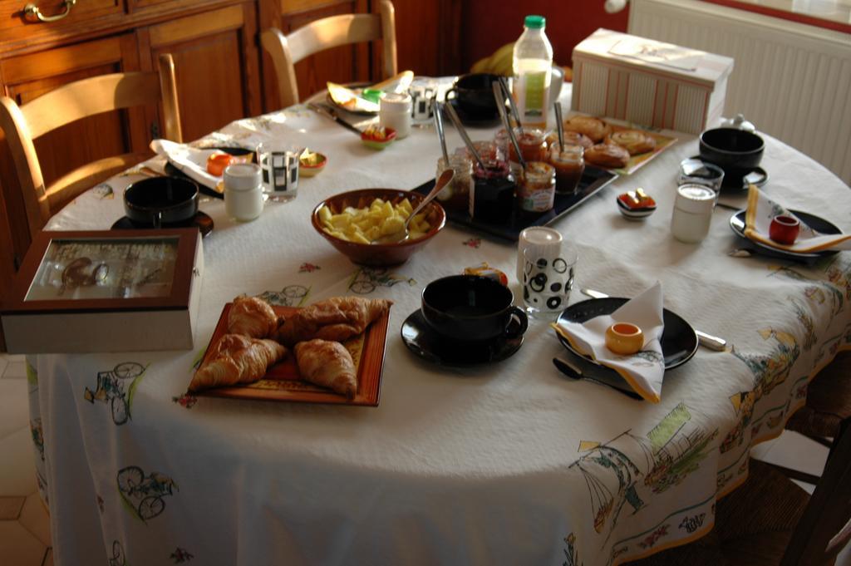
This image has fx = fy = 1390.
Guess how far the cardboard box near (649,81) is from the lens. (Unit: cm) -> 256.3 cm, roughly.
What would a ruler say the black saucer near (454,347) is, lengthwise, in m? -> close to 0.144 m
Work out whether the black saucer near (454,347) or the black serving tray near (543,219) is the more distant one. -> the black serving tray
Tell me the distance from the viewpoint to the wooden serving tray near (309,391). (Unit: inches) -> Looks like 67.8 in.
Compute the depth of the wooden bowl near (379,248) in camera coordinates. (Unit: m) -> 1.970 m, roughly.
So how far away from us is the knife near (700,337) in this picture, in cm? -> 186.3 cm or so.
